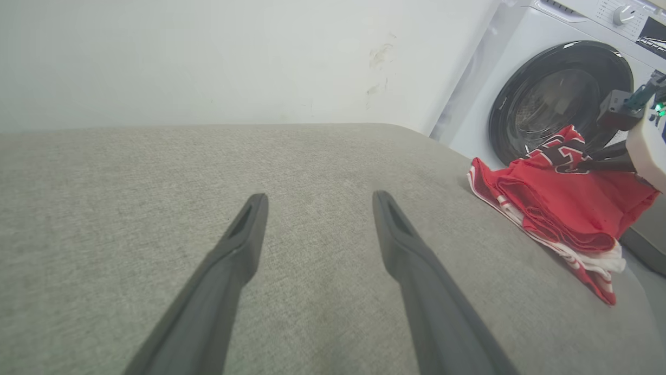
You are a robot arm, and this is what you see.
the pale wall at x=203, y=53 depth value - 42 centimetres
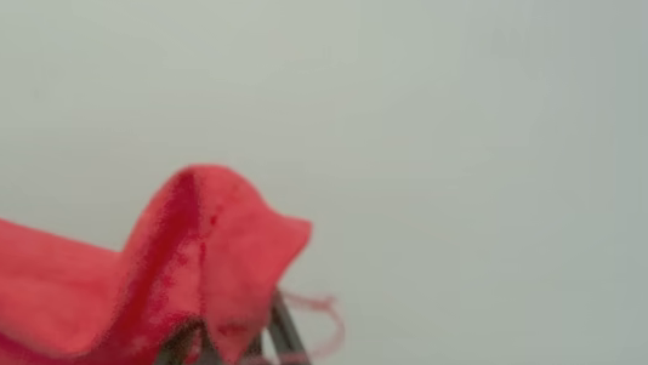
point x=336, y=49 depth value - 57 centimetres
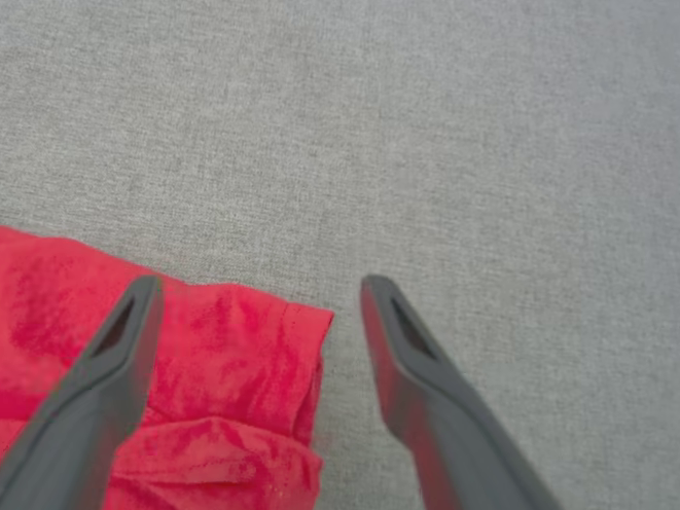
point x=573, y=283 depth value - 24 centimetres
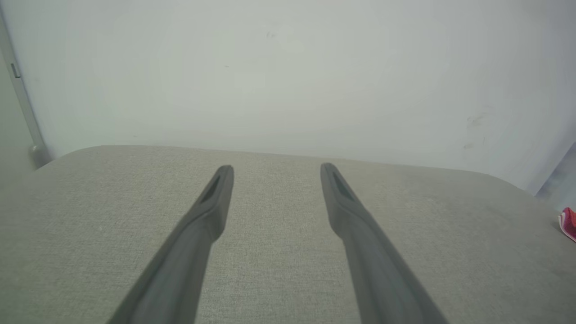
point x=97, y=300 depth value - 18 centimetres
